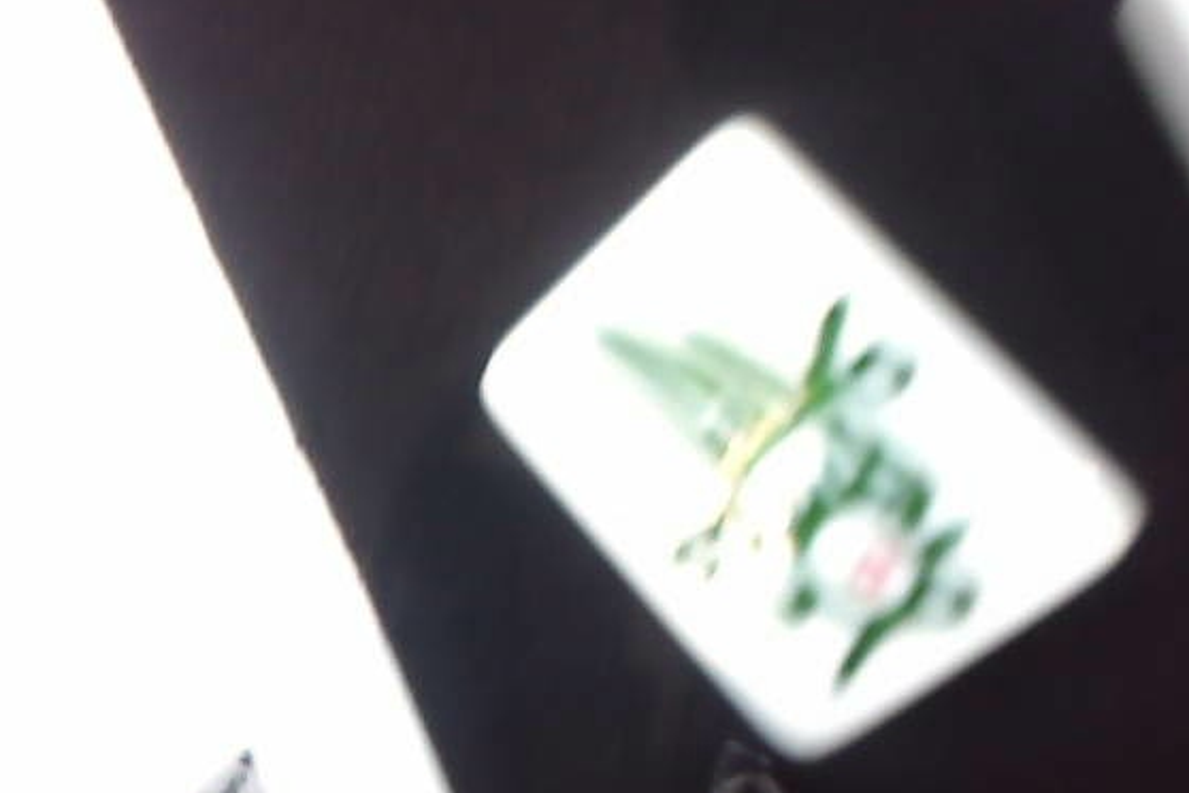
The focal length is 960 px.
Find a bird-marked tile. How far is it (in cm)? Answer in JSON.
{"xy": [810, 438], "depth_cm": 7.2}
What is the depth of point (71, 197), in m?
0.131
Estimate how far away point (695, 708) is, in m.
0.102
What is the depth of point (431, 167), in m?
0.107
